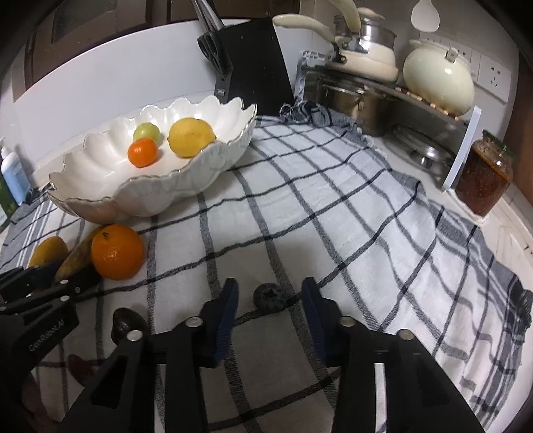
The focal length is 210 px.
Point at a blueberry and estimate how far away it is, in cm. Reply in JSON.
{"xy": [270, 298], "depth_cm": 12.7}
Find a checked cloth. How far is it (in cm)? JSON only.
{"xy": [309, 202], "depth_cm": 21.2}
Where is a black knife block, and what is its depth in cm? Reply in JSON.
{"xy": [258, 77], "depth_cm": 30.7}
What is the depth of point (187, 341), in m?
0.063
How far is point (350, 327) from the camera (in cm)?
7.0
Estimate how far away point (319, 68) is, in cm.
33.9
